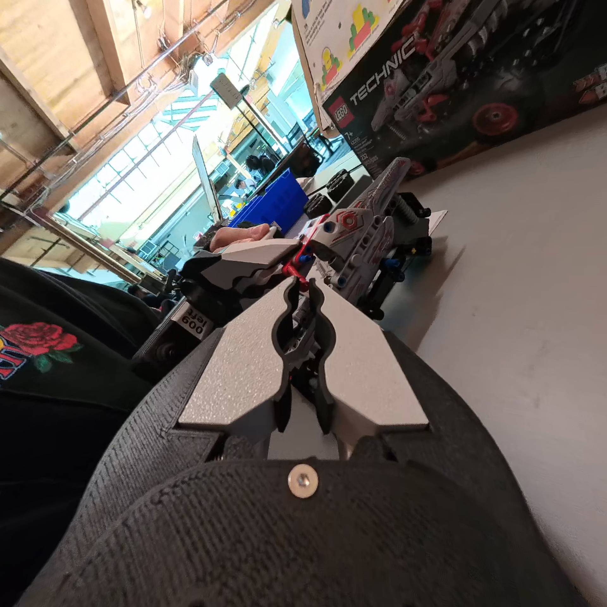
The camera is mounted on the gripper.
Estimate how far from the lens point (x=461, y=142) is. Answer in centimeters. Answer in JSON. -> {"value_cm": 26.2}
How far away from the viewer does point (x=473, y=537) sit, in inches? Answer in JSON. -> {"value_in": 1.7}
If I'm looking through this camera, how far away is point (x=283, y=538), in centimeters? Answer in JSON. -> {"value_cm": 4.3}
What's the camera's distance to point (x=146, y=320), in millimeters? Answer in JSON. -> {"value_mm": 359}
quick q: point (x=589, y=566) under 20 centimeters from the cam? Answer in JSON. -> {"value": true}
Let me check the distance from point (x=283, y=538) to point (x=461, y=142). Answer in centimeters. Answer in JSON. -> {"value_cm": 34.3}
